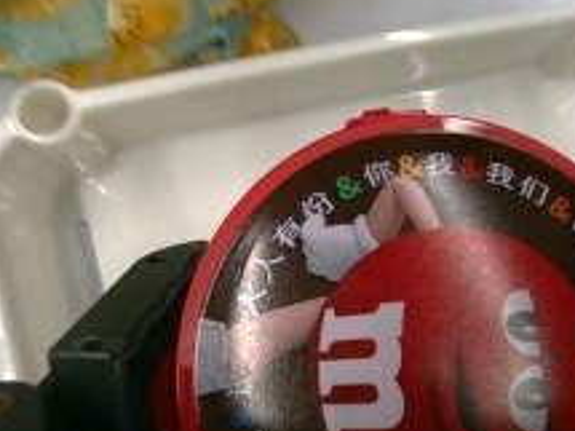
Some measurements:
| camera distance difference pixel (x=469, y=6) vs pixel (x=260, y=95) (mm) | 31 |
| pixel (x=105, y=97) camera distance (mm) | 155 |
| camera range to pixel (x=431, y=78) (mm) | 192 |
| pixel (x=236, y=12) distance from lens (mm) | 161 |
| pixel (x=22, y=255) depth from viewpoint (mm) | 163 |
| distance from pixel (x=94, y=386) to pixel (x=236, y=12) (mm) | 120 |
